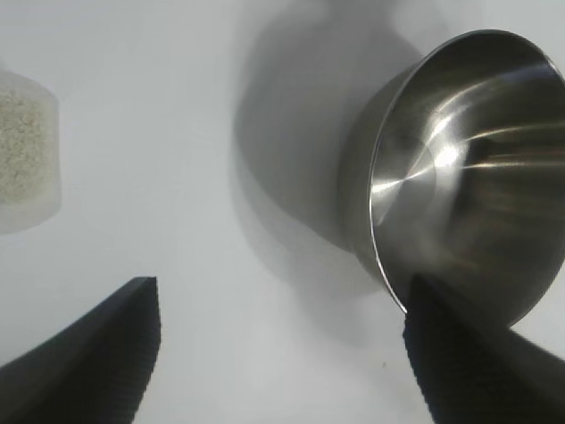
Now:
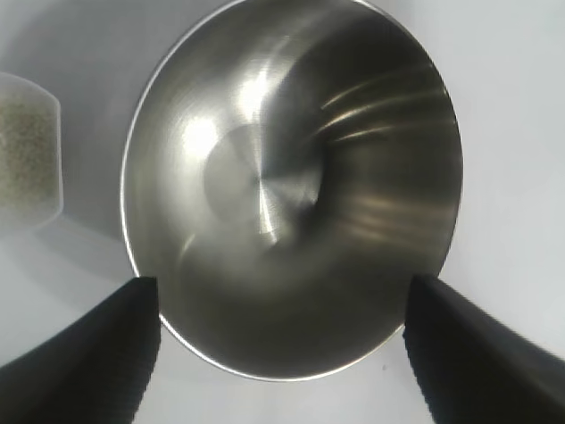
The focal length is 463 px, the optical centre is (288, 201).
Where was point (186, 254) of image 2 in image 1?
moved
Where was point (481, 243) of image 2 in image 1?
hidden
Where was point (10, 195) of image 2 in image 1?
[10, 193]
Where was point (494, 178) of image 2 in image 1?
hidden
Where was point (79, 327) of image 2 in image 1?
on the gripper
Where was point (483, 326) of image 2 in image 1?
on the gripper
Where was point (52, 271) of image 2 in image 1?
[51, 268]
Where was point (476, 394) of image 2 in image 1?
on the gripper
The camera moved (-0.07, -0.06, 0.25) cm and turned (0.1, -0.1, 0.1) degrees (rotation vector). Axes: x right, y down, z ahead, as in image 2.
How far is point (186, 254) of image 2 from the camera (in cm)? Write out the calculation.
In image 1: it moved, so can't triangulate
Depth by eye ≈ 29.3 cm
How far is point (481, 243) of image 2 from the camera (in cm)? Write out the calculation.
In image 1: hidden, so can't triangulate
Depth by eye ≈ 42.9 cm
